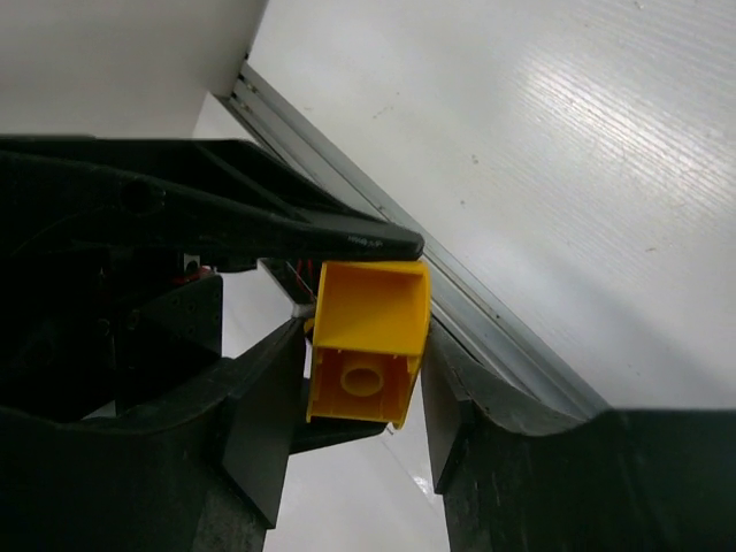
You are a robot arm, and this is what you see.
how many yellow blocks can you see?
there's one yellow block.
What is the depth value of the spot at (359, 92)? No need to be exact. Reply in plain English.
Looks like 50 cm.
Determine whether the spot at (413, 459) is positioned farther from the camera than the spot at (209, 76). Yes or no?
No
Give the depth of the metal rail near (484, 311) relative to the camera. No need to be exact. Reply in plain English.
It's 41 cm away.
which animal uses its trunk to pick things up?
an elephant
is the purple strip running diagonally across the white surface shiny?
the strip is grey, not purple.
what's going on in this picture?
a yellow plastic block is held between dark gripper jaws, with another black mechanical arm or gripper touching it, above a white surface with a metal strip running across it.
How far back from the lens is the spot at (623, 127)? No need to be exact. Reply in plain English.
I'd say 33 cm.
